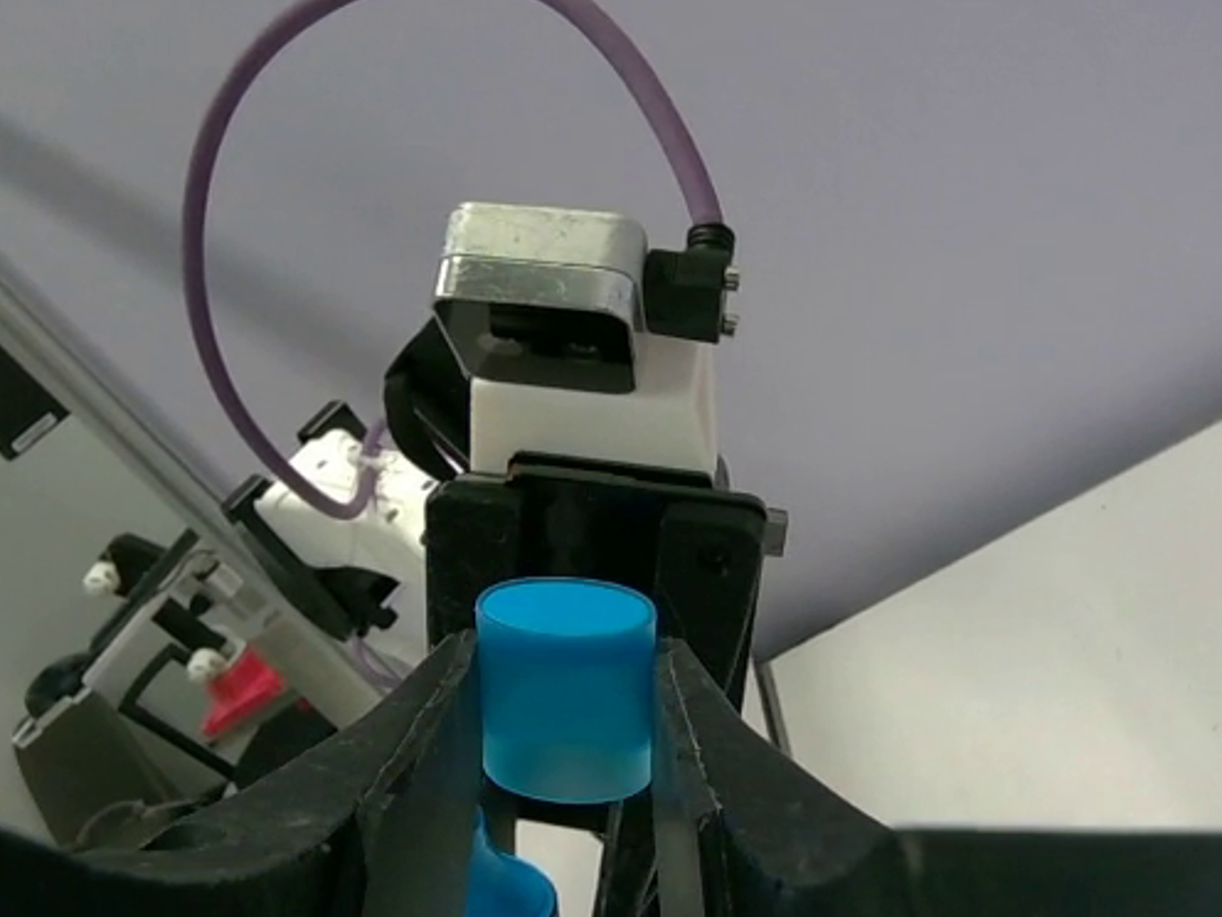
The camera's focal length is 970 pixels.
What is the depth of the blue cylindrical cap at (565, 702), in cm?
14.0
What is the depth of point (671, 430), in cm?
22.7
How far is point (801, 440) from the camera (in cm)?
82.2
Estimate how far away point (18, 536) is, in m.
2.338
